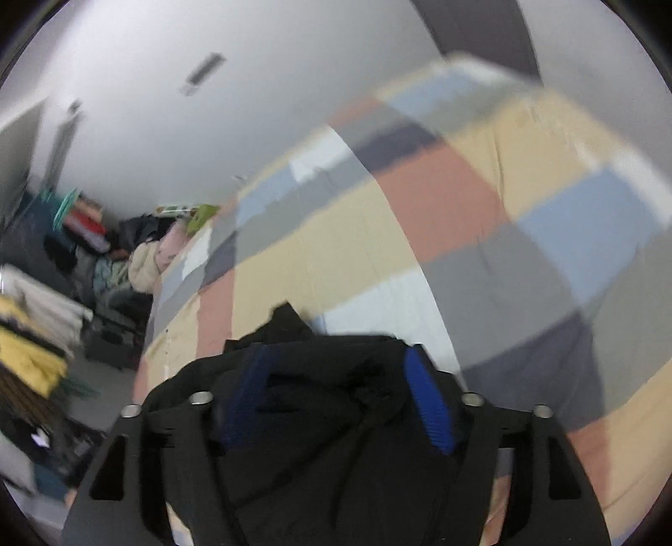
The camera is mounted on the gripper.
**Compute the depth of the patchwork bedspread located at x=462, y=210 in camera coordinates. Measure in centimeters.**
35.9

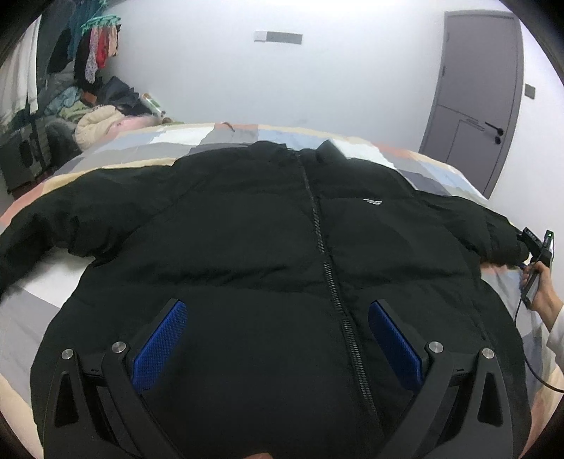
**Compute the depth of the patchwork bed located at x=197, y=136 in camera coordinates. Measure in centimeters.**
60.7

